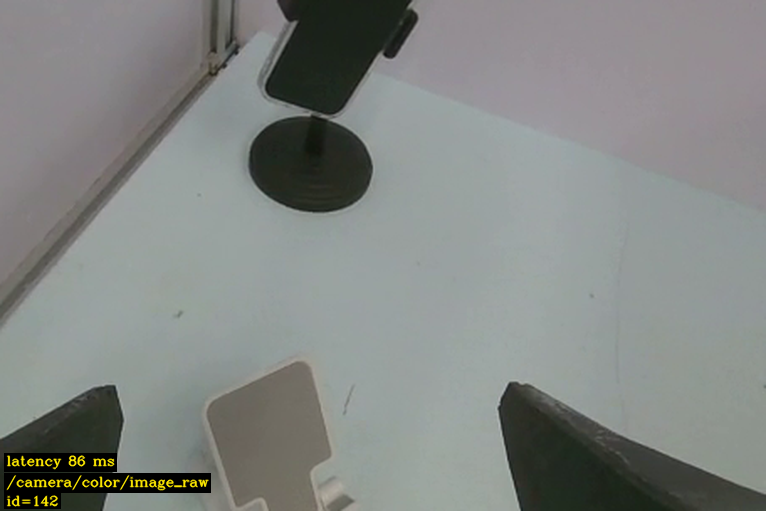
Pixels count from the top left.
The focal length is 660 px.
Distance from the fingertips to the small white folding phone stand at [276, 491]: 21.4 centimetres.
